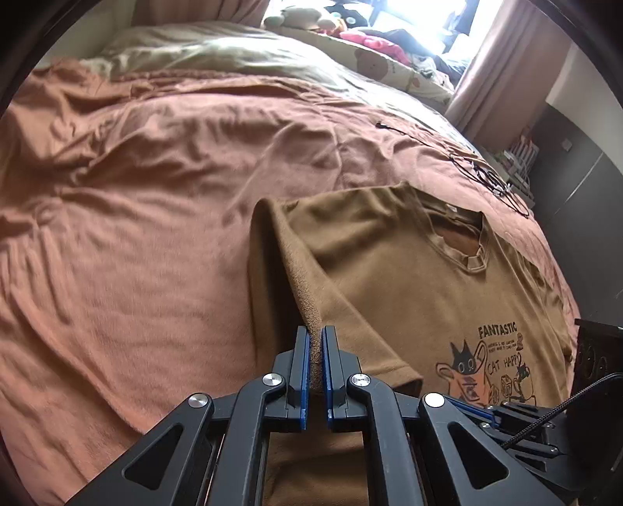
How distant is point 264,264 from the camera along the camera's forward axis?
0.538ft

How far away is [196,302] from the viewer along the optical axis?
0.545ft

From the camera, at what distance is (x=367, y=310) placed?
194 millimetres

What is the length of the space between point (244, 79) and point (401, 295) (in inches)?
20.40

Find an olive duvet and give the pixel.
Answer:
[234, 50]

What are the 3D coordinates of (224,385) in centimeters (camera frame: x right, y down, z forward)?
(-5.9, 7.6, 13.8)

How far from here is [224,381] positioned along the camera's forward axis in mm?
140

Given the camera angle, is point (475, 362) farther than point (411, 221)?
No

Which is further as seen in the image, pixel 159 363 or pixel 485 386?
pixel 485 386

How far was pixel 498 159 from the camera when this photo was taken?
103.1 centimetres

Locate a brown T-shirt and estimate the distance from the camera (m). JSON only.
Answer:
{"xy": [389, 273], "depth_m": 0.225}

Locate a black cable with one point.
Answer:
(487, 175)

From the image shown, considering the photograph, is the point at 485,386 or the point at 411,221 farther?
the point at 411,221

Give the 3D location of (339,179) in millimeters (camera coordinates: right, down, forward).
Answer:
(32, -111, 282)

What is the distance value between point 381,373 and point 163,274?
0.603 feet

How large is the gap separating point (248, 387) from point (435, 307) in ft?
0.685

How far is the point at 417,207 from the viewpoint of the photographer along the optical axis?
0.908 feet

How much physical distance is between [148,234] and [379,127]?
0.471 m

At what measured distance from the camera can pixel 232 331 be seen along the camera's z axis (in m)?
0.163

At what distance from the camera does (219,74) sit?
1.258ft

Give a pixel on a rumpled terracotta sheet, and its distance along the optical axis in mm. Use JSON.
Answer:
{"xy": [136, 234], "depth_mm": 179}
